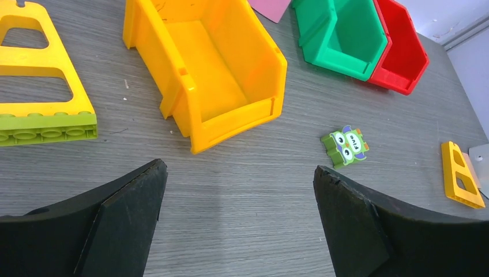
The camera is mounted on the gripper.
> Do your fingertips sit left of the yellow bin @ (204, 44)?
Nope.
> Relative to the yellow bin @ (204, 44), how far left/right, up/down and forward/back is the owl block @ (347, 147), using the camera's directions? In cm, please. Count right and down and forward as positive.
(19.6, 13.3, 2.7)
